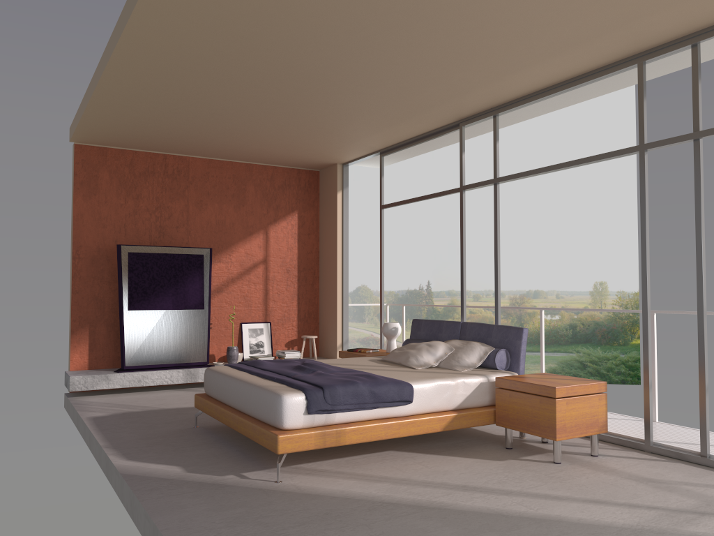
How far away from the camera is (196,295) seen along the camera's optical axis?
8.15 meters

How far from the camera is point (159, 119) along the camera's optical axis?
684 cm

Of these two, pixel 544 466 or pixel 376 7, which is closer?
pixel 376 7

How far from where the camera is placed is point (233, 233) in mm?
8890

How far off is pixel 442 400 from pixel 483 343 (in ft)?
3.79

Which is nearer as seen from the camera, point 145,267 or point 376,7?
point 376,7

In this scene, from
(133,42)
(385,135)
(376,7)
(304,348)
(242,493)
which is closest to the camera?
(242,493)

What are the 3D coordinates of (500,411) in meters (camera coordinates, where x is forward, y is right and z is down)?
(4.94, 1.14, 1.14)

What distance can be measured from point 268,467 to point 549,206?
22.6m

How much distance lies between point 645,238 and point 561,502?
229cm

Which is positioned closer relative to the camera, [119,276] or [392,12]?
[392,12]

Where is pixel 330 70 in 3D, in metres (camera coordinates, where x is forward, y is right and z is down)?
(5.34, -0.23, -1.70)

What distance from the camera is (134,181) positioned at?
324 inches

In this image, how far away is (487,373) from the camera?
5.20m

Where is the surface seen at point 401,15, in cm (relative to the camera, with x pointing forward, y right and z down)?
(428, 31, -174)

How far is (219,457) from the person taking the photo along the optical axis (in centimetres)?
468

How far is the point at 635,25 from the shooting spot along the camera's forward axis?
4.44 m

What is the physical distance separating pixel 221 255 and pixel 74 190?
6.80 feet

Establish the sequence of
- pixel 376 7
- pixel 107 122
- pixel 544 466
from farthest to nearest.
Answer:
1. pixel 107 122
2. pixel 544 466
3. pixel 376 7

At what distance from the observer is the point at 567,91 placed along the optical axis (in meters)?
5.64

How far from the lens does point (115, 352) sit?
8.02 meters

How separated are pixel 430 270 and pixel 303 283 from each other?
16716 mm

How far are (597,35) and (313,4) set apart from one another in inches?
84.2
